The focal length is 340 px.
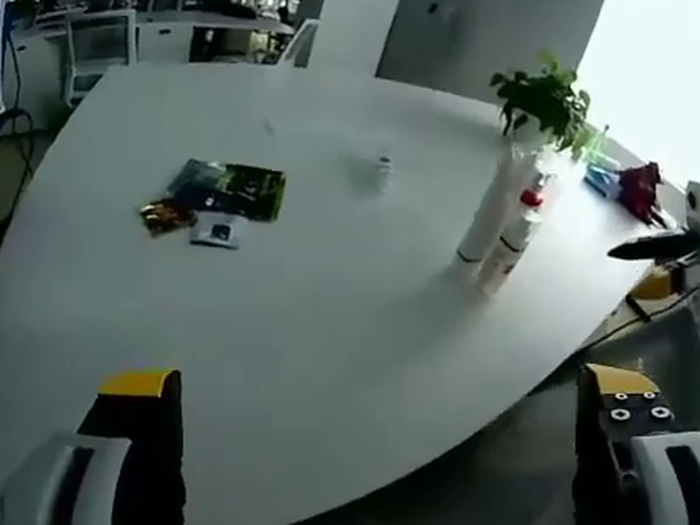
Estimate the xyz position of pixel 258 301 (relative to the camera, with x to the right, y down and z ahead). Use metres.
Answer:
(-0.091, 0.039, 0.322)

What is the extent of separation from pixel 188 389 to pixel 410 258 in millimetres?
301

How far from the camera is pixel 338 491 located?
208 mm

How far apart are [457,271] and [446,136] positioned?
0.574m

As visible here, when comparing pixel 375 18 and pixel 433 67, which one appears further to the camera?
pixel 433 67

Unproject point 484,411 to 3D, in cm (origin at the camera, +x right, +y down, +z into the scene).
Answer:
(12.3, 14.7, 27.9)

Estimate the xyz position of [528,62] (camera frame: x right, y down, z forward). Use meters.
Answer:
(1.476, -1.638, 2.127)

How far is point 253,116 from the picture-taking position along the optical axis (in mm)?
644

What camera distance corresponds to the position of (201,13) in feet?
7.279

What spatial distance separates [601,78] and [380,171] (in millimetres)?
2488

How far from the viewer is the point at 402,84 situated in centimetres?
127.0

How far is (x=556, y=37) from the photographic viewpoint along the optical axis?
6.009 feet

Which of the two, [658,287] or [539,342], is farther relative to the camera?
[539,342]

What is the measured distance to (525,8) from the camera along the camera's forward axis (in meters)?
1.948

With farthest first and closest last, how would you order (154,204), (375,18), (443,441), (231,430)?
(375,18) → (154,204) → (443,441) → (231,430)

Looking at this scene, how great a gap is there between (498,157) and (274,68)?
0.802 m

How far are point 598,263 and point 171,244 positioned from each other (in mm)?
731

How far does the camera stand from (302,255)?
1.257ft

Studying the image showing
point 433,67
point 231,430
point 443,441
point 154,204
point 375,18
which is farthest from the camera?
point 433,67

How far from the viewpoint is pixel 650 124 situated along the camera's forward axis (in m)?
1.489

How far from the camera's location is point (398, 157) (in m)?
0.654

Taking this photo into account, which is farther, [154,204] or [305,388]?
[154,204]

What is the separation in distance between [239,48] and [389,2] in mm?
2286
